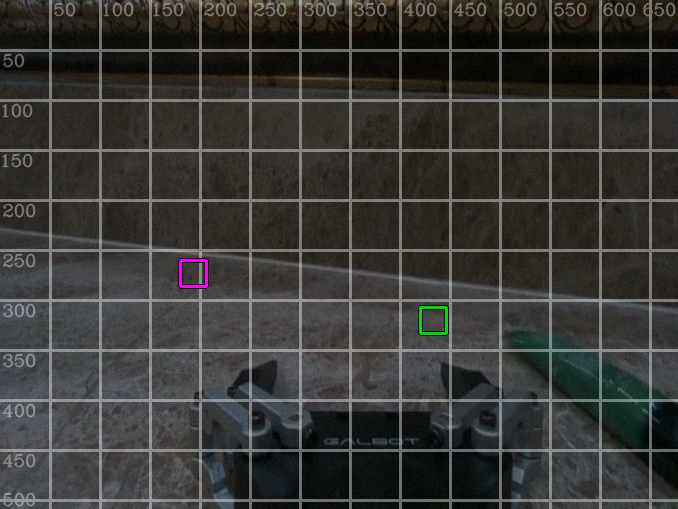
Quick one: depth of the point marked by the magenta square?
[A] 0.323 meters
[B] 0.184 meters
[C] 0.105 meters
A
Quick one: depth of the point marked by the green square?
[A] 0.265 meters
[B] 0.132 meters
A
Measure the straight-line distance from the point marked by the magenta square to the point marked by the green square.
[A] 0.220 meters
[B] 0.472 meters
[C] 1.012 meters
A
